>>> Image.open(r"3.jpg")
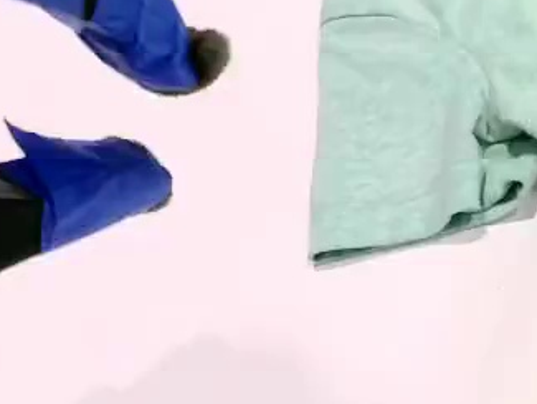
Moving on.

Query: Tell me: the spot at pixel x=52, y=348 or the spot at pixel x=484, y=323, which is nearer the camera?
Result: spot at pixel x=484, y=323
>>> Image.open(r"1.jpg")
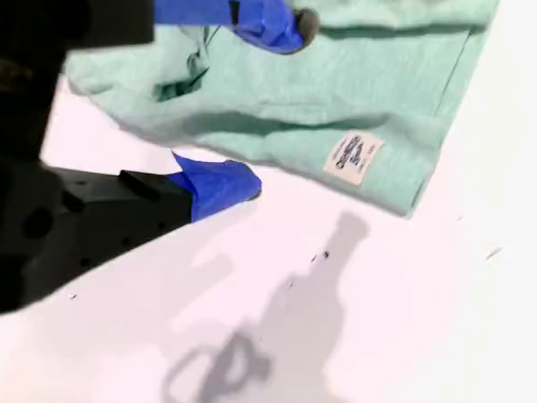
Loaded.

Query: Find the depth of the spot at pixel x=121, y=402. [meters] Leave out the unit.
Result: 0.227
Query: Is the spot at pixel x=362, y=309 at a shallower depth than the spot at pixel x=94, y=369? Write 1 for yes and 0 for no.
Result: 1
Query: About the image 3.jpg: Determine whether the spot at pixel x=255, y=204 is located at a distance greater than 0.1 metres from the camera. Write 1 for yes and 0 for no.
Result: 1
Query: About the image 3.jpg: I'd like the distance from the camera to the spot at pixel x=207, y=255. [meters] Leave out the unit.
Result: 0.216
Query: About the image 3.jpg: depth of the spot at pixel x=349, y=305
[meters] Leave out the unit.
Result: 0.179
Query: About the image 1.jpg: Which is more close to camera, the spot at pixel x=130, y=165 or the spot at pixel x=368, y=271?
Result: spot at pixel x=368, y=271
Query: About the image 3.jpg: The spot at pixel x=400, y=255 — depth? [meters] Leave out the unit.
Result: 0.175
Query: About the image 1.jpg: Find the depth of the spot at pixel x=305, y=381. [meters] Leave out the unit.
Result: 0.170
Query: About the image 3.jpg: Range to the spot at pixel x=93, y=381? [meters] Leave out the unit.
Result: 0.227
